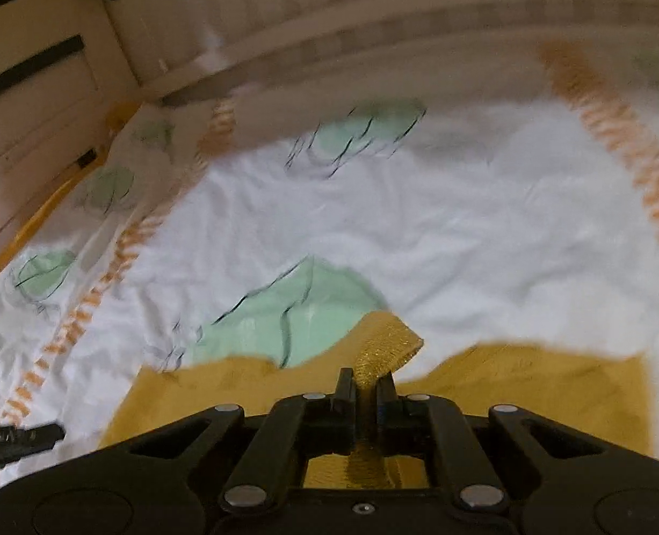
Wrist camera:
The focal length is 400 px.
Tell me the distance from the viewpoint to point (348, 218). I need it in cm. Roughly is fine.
50 cm.
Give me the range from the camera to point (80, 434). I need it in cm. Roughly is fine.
37 cm.
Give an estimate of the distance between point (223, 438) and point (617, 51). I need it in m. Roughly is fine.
0.97 m.
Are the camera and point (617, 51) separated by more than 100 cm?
No.
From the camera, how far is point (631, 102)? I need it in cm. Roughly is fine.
48 cm.
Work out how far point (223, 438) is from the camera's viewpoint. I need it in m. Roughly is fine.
0.08 m.
